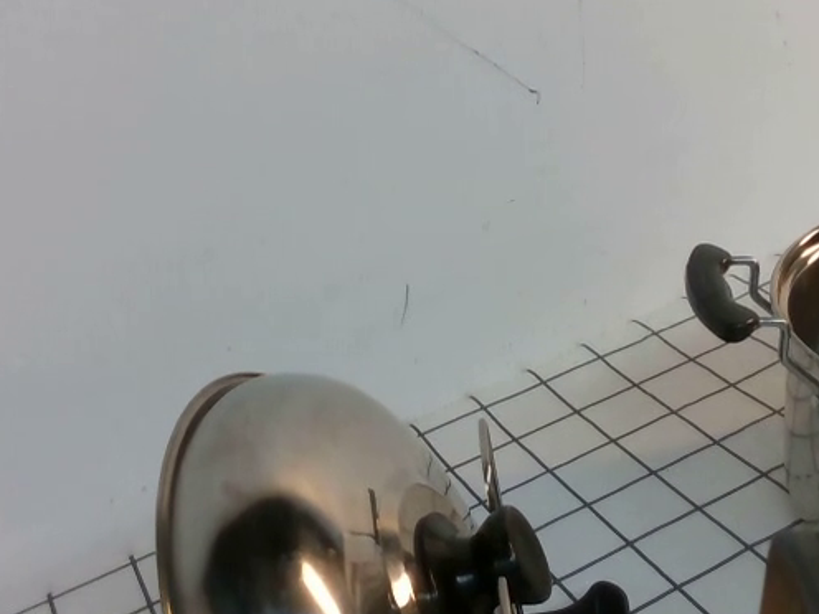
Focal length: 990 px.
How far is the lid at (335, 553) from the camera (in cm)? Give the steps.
Actual size ≈ 13.6 cm
Endpoints: (159, 552), (542, 555)
Size in the image = √((542 - 159)² + (555 - 552)²) = 383 px
Distance from the camera = focal length · actual size / size in the image = 990 · 13.6 / 383 = 35.2 cm
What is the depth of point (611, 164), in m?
0.701
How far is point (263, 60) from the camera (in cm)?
55.2
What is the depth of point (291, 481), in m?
0.356
